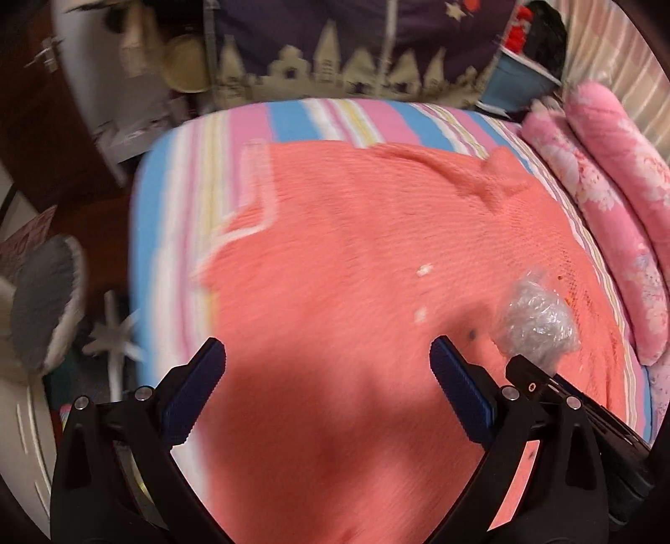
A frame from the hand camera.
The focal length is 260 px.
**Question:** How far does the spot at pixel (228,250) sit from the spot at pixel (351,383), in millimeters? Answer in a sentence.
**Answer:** As the crow flies, the spot at pixel (351,383) to the spot at pixel (228,250) is 164 mm.

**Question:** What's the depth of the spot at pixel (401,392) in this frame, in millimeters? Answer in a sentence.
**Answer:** Relative to the camera, the spot at pixel (401,392) sits at a depth of 206 mm.

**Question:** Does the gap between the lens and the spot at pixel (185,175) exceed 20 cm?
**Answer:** yes

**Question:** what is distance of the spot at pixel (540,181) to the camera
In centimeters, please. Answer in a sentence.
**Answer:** Seen from the camera, the spot at pixel (540,181) lies at a depth of 37.2 cm.

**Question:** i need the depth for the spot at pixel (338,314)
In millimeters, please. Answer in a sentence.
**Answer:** Looking through the camera, the spot at pixel (338,314) is about 230 mm away.

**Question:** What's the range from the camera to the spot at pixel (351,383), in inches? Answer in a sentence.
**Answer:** Looking through the camera, the spot at pixel (351,383) is about 7.8 in away.

